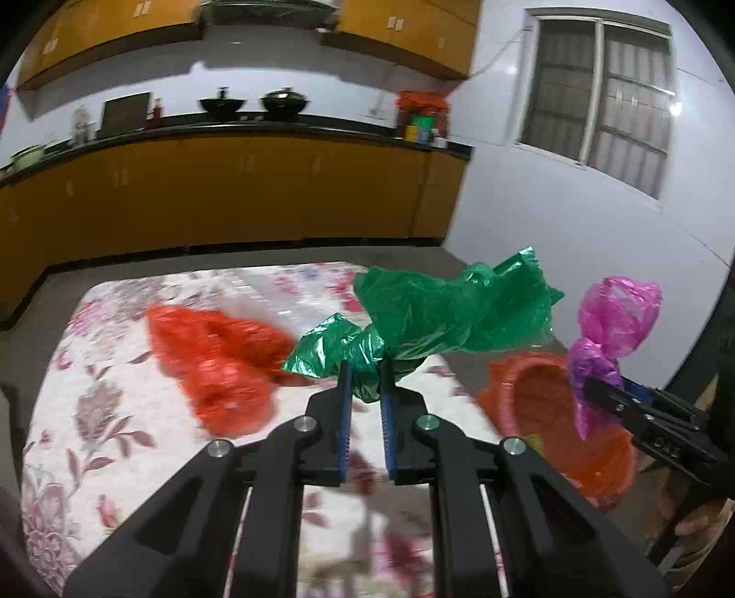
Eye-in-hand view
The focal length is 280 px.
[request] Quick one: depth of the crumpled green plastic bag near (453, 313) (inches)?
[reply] Approximately 3.6 in.
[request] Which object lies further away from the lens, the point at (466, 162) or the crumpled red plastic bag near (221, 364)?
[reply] The point at (466, 162).
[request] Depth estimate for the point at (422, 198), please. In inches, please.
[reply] Approximately 74.9 in.
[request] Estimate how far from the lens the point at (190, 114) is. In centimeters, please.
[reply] Approximately 133.4 cm.
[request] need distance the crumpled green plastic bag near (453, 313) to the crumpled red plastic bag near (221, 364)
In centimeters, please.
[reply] Approximately 23.1 cm.
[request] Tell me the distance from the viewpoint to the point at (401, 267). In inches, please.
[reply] Approximately 70.2 in.
